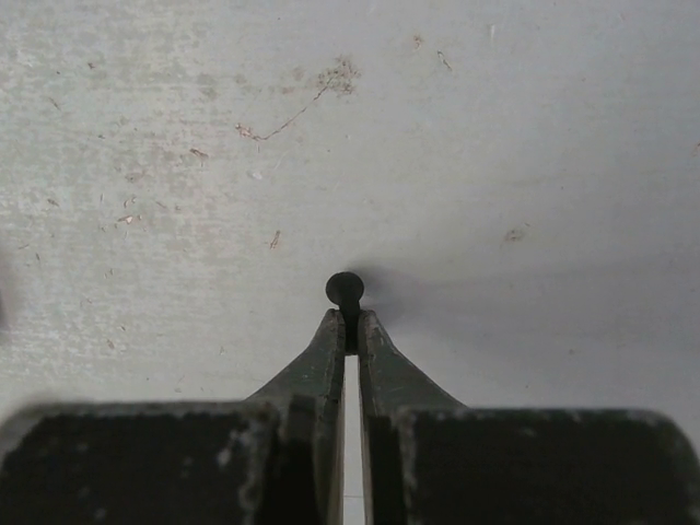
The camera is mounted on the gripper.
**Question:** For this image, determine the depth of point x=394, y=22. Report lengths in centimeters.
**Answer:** Approximately 12.8 centimeters

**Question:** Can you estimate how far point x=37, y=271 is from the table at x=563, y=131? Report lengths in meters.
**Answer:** Approximately 0.195 meters

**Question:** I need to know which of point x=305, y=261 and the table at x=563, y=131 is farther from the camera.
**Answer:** Point x=305, y=261

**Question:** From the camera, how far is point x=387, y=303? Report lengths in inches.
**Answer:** Approximately 6.4 inches

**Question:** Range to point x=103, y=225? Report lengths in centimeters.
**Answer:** Approximately 17.1 centimeters

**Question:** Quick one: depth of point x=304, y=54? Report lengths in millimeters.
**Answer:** Approximately 136 millimeters

